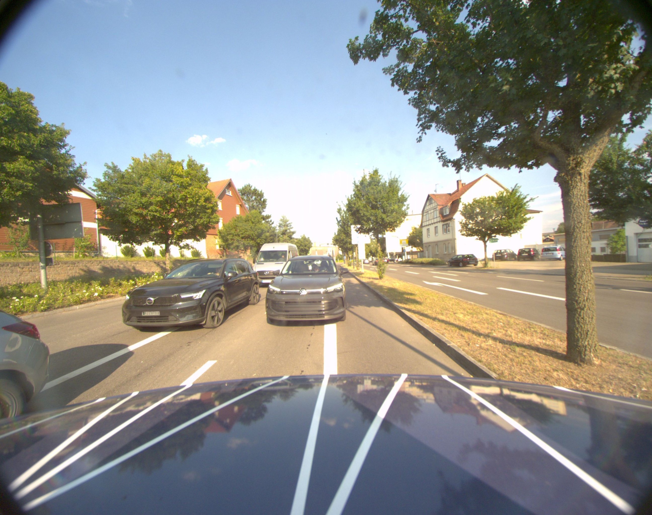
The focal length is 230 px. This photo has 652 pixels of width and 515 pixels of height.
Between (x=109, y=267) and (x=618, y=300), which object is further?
(x=109, y=267)

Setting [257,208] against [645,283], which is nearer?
[645,283]

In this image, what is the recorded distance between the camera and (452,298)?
8386 mm

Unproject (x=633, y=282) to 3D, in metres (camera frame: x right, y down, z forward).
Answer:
(14.32, 1.05, 10.72)

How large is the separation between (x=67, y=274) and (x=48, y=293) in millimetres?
10519

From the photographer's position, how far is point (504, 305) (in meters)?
7.08

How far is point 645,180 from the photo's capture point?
10673 millimetres

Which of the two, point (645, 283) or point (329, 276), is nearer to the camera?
point (329, 276)

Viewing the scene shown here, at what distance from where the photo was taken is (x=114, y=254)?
2196 cm

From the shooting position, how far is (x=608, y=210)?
12.1 meters

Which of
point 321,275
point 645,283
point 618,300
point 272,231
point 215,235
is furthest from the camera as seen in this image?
point 272,231

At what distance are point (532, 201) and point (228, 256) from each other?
3712cm

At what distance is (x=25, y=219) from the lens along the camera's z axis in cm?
968

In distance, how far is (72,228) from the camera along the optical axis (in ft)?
30.4

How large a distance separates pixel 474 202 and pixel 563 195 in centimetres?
2369

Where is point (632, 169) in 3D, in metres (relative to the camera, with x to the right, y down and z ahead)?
(14.97, -4.43, 11.26)

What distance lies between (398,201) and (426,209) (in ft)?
108

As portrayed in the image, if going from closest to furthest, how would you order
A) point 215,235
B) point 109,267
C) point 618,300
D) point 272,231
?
point 618,300
point 109,267
point 215,235
point 272,231

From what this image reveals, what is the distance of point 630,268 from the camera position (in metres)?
15.5

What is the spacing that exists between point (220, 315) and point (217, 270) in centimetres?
139

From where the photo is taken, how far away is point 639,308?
6.33m

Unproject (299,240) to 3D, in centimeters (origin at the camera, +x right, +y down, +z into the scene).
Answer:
(-599, -413, 4930)

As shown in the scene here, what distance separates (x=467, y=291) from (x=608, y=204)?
10.0m
